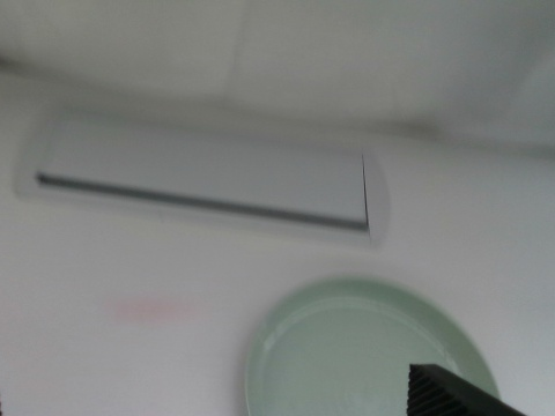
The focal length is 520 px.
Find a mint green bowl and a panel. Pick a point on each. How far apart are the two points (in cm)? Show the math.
Mint green bowl: at (369, 354), depth ≈ 38.9 cm
Panel: at (207, 184), depth ≈ 48.0 cm
Difference across the image ≈ 18.1 cm
Depth difference = 48.0 - 38.9 = 9.1 cm
Straight-line distance = √(difference across the image² + depth difference²) = √(18.1² + 9.1²) = 20.3 cm
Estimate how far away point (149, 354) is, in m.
0.375
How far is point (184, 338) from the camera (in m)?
0.385
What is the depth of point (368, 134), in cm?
54.9
